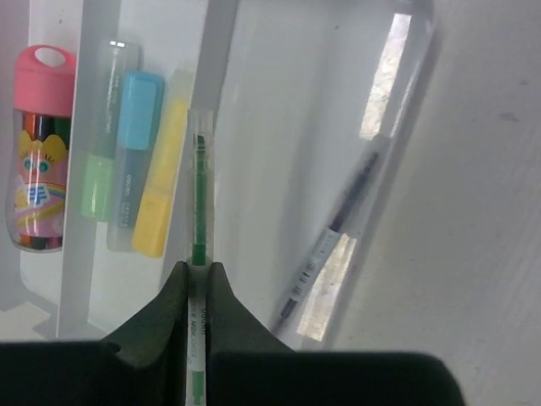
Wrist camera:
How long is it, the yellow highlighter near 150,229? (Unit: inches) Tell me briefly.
Lengthwise, the yellow highlighter near 150,229 comes in at around 4.6 in.
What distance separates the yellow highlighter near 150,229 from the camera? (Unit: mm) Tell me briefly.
From the viewpoint of this photo, the yellow highlighter near 150,229 is 256 mm away.
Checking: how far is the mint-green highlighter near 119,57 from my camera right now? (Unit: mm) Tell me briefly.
The mint-green highlighter near 119,57 is at a depth of 246 mm.
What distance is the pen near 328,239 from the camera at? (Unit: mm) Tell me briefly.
In this image, the depth of the pen near 328,239 is roughly 220 mm.
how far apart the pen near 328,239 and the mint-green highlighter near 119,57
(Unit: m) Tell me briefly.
The Euclidean distance from the pen near 328,239 to the mint-green highlighter near 119,57 measures 0.168 m.
